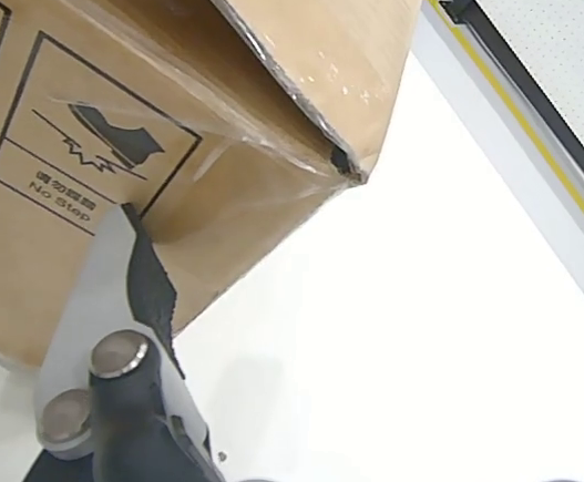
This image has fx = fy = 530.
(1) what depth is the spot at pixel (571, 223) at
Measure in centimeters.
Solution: around 202.8 centimetres
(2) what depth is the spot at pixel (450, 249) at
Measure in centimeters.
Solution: around 39.2 centimetres
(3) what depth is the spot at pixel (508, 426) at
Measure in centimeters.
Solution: around 34.2 centimetres
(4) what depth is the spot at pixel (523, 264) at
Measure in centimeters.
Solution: around 43.2 centimetres
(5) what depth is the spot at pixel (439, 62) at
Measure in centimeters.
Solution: around 203.2 centimetres
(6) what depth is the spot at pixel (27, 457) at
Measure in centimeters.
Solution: around 22.5 centimetres
